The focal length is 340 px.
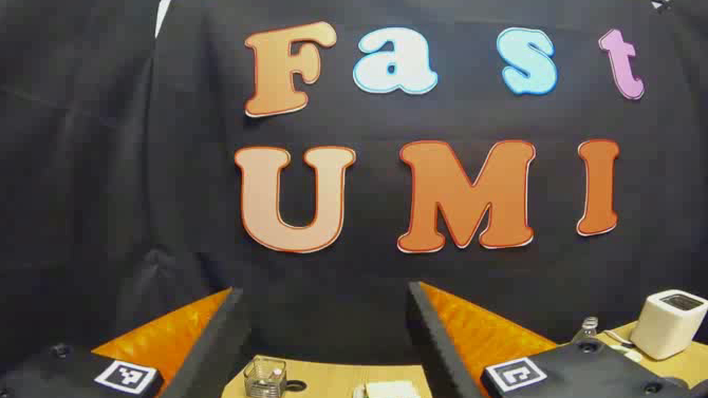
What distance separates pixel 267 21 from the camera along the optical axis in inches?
36.41

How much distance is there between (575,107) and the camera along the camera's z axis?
31.25 inches

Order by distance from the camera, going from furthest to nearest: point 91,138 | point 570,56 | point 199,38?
point 199,38
point 570,56
point 91,138

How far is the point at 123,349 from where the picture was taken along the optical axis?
0.088 meters

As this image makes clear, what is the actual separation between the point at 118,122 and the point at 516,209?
3.507 feet

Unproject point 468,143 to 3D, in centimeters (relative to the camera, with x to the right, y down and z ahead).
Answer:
(29.7, -15.3, 82.4)

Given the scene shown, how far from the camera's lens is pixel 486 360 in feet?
0.298

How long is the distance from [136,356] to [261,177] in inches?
32.41

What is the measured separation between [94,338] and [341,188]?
759 millimetres

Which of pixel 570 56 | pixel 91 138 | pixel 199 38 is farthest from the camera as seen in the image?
pixel 199 38

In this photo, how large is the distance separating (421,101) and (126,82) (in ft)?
2.728

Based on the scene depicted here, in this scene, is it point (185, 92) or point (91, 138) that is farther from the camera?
point (185, 92)

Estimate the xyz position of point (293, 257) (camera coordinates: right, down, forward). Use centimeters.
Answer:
(-15.5, 17.7, 86.8)

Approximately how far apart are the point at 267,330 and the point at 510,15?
1302 millimetres

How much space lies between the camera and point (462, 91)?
32.99 inches

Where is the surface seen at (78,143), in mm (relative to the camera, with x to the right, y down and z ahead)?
(-613, -111, 564)

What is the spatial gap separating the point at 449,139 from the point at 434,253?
328mm

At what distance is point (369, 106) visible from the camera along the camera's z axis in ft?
2.837

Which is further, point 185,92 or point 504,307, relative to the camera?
point 185,92

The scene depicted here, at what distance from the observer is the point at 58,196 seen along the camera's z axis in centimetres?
50.4

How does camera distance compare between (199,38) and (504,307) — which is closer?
(504,307)

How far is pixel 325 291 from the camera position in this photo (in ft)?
2.811

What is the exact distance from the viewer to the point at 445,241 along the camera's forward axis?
82.5 cm
